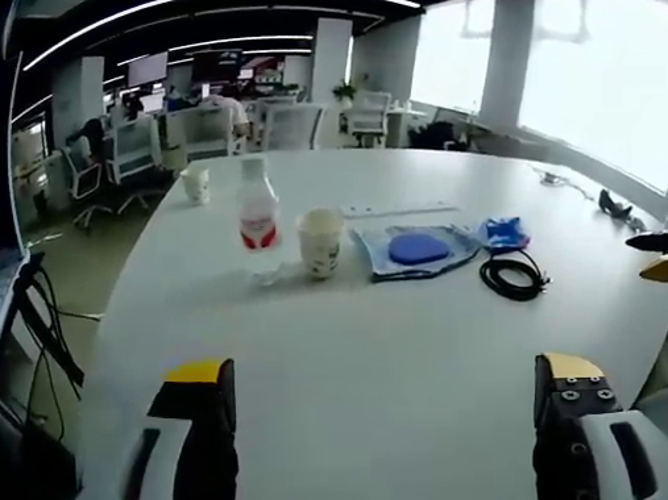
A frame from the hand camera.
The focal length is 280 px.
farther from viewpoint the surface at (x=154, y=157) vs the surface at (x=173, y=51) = The surface at (x=173, y=51)
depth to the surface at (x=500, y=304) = 350 millimeters
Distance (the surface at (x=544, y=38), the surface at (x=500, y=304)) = 3044 millimeters
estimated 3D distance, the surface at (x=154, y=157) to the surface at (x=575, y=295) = 3041 millimeters
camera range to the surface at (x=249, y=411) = 230 millimeters
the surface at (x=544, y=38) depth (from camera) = 1535 millimeters
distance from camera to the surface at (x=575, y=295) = 349 millimeters
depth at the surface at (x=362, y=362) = 283 millimeters
